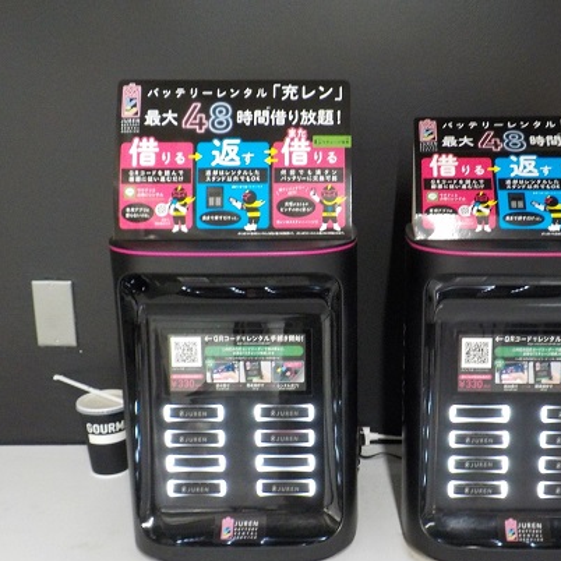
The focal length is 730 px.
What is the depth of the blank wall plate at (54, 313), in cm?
129.2
